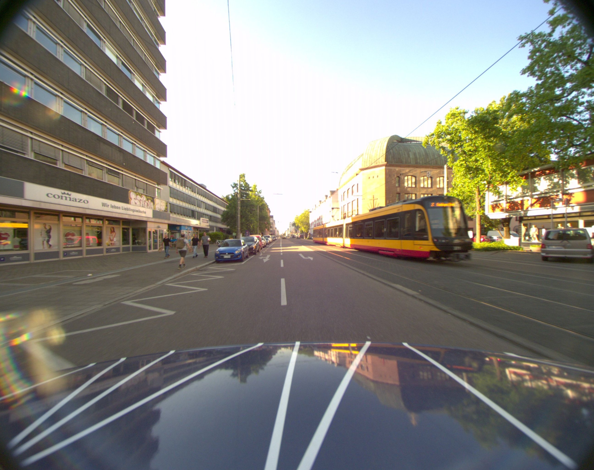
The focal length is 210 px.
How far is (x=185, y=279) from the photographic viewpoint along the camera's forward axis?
8806mm

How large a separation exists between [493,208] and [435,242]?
76.9ft

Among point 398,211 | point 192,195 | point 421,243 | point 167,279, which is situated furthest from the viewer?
point 192,195

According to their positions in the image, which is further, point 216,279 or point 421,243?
point 421,243

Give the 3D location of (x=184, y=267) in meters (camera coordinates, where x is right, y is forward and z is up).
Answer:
(-5.72, 10.47, -1.52)

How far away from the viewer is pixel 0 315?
458 cm

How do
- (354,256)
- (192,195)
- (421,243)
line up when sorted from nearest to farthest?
1. (421,243)
2. (354,256)
3. (192,195)

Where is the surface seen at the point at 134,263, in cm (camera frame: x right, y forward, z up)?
(-994, 1270, -157)

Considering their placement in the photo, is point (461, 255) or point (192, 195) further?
point (192, 195)

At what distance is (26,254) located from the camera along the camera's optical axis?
1063 centimetres

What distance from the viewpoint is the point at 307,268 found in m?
10.4

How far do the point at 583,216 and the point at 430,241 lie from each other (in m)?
22.1

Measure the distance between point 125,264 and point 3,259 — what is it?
4505 mm

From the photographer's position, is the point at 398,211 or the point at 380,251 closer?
the point at 398,211

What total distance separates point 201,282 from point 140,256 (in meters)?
11.6

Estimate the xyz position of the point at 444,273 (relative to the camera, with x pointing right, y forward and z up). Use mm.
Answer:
(5903, 8394, -1466)

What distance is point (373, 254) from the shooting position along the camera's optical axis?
16570 mm

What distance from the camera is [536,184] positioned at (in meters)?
21.0

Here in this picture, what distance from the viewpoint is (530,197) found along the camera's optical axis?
21213mm

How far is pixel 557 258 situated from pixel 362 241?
1087cm

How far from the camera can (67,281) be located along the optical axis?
25.4ft

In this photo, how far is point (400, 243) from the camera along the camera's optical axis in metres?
11.7

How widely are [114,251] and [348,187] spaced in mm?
50200
